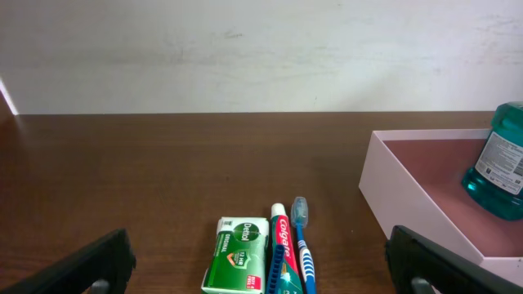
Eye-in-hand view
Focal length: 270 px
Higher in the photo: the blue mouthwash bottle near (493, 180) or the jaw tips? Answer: the blue mouthwash bottle near (493, 180)
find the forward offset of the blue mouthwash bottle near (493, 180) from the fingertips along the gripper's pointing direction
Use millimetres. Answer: 207
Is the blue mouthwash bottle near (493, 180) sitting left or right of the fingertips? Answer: right
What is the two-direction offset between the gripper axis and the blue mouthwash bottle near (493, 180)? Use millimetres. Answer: 289 right / 109 down
